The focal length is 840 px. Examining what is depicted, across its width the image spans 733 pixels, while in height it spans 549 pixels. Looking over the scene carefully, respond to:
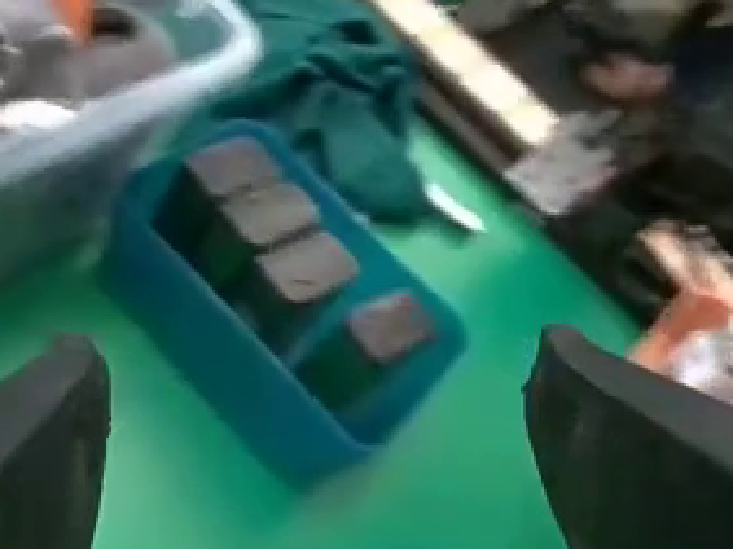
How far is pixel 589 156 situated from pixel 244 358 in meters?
0.504

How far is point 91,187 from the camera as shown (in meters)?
0.394

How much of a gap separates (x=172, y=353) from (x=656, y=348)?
1.187 ft

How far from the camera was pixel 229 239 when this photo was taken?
41.3 centimetres

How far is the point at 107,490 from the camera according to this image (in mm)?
384

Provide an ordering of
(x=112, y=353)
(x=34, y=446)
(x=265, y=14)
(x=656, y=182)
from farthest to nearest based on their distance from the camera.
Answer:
(x=656, y=182), (x=265, y=14), (x=112, y=353), (x=34, y=446)

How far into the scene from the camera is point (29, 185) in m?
0.333

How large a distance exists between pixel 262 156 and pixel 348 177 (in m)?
0.138

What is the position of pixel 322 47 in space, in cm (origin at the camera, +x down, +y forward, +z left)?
(-17.0, 62.2, 3.4)

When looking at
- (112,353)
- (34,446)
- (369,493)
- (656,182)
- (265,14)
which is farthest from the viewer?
(656,182)

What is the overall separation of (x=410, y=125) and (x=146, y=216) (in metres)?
0.335

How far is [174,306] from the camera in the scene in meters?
0.417

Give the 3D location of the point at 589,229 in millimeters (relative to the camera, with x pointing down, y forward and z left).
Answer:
(-39, 728, -180)

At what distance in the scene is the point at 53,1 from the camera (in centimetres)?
33.0

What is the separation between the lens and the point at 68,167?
0.348m

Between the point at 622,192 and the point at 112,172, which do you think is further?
the point at 622,192

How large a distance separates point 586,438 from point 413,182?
521mm

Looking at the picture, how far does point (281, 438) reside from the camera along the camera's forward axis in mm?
430

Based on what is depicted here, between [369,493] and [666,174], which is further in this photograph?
[666,174]

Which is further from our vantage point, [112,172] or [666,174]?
[666,174]

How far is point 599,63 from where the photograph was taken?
109.22 inches

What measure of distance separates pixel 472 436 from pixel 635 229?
10.54 inches

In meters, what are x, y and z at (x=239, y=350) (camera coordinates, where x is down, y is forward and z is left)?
(0.037, 0.407, 0.063)
